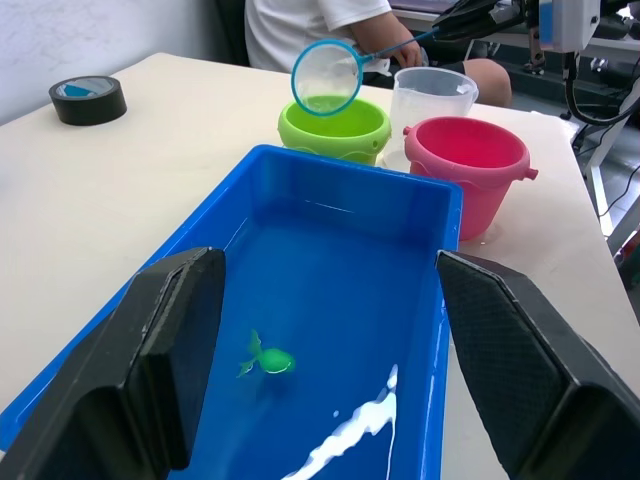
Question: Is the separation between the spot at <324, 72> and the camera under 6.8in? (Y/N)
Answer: N

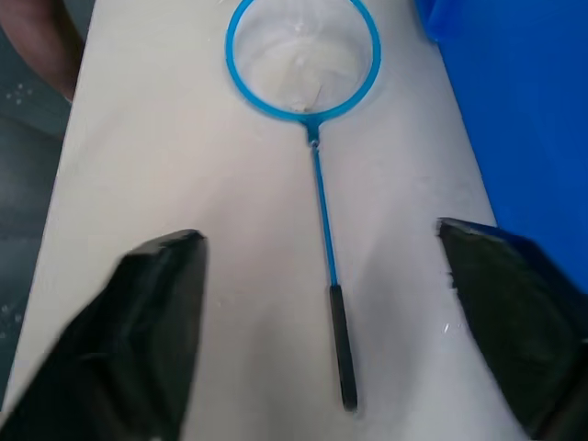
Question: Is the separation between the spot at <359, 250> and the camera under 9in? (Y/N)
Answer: Y

